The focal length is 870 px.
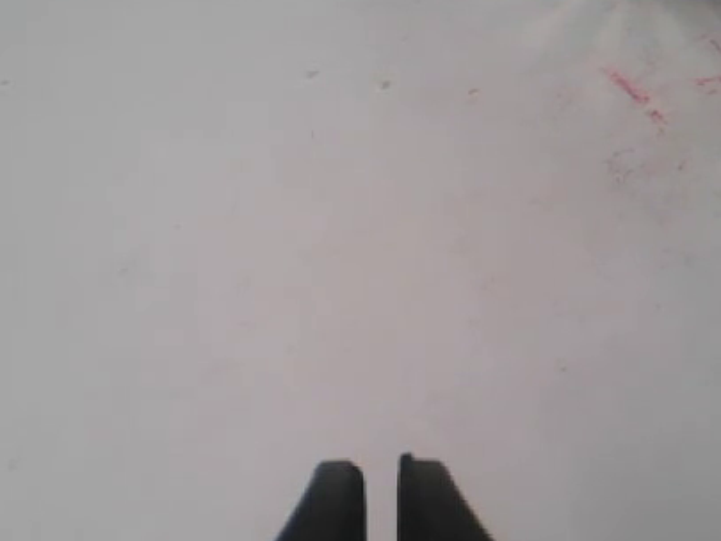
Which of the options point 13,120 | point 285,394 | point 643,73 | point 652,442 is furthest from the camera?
point 13,120

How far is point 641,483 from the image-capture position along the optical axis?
0.30 m

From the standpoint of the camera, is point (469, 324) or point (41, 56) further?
point (41, 56)

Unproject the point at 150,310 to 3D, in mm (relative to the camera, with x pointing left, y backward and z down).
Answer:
(98, -410, 19)

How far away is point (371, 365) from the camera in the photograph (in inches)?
14.30

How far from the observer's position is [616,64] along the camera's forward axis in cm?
43.6

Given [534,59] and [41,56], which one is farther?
[41,56]

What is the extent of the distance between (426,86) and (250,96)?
100 millimetres

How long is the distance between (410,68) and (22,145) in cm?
22.8

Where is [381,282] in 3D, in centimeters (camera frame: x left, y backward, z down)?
(-1.0, -39.0, 0.5)

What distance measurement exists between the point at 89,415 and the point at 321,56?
23.8cm

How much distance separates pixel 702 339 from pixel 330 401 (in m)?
0.15

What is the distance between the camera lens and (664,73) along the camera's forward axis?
42.4cm

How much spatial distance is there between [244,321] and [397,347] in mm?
74

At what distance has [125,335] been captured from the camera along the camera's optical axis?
0.41 meters

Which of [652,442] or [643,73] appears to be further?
[643,73]

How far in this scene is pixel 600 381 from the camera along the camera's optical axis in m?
0.33

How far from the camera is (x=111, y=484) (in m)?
0.35

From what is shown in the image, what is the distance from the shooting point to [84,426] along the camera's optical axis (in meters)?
0.38

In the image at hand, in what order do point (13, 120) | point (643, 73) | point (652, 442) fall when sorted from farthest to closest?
point (13, 120)
point (643, 73)
point (652, 442)

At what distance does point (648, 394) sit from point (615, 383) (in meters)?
0.01

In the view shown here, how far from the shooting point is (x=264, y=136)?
469mm

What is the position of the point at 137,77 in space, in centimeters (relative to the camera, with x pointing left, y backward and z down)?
(13.2, -52.5, -11.4)
